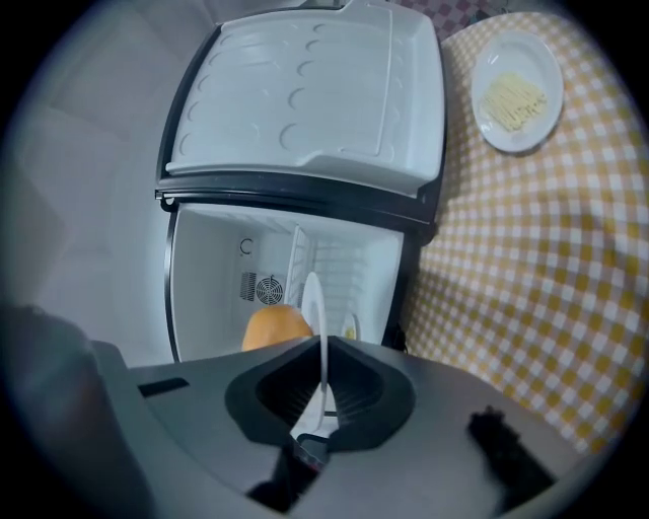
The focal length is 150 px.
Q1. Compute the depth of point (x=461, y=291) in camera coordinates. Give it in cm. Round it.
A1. That's 15 centimeters.

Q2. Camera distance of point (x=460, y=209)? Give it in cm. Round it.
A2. About 16 centimeters.

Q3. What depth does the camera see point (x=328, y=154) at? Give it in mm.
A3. 123 millimeters.

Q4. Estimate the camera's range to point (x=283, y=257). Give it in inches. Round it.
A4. Around 17 inches.

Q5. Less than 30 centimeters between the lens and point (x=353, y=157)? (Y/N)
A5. Y.

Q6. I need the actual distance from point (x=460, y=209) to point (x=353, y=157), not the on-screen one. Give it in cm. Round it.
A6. They're about 16 centimeters apart.

